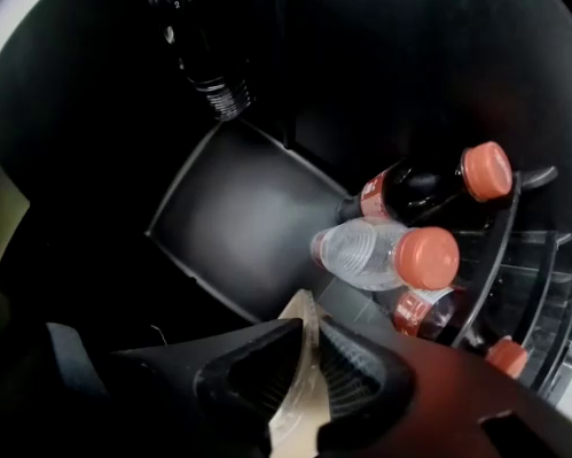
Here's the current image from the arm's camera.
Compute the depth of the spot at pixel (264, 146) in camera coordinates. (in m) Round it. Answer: 0.32 m
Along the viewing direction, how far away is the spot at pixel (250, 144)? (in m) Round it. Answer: 0.32 m
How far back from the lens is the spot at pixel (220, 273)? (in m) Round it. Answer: 0.32 m
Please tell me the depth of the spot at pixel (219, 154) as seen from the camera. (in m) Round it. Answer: 0.32 m
